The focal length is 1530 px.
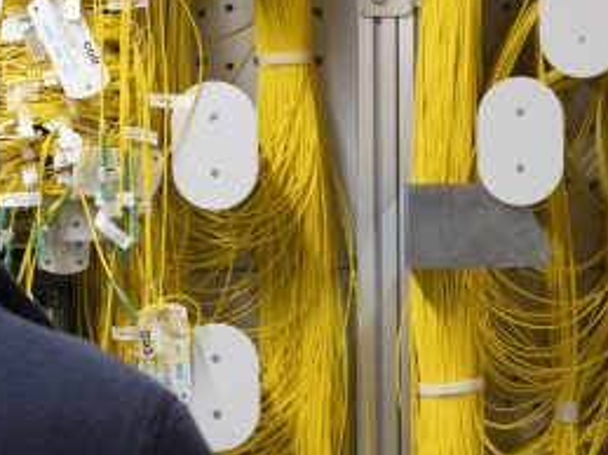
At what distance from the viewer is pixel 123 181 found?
2.15 m

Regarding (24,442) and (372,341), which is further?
(372,341)

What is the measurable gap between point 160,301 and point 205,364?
12 cm

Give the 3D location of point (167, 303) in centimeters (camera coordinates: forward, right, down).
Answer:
(221, -19, 11)

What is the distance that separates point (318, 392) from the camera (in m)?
2.26

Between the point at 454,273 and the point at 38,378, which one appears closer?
the point at 38,378

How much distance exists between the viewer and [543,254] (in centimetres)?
208

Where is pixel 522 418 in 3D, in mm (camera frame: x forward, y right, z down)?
(2323, 335, 294)

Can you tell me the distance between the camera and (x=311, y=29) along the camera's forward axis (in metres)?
2.34

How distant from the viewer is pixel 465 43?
216 centimetres

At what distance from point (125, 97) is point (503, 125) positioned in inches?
20.7

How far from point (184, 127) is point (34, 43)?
9.3 inches

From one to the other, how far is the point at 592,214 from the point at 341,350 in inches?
17.5

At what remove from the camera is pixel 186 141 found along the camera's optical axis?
2.16 metres

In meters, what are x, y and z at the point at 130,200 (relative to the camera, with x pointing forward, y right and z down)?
(2.15, -0.24, -0.04)

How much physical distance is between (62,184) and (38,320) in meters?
1.10

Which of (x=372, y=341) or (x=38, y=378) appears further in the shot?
(x=372, y=341)

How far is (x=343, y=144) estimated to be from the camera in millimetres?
2373

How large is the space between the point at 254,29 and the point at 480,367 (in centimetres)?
62

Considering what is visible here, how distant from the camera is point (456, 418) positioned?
7.09 feet

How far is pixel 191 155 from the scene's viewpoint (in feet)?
7.09
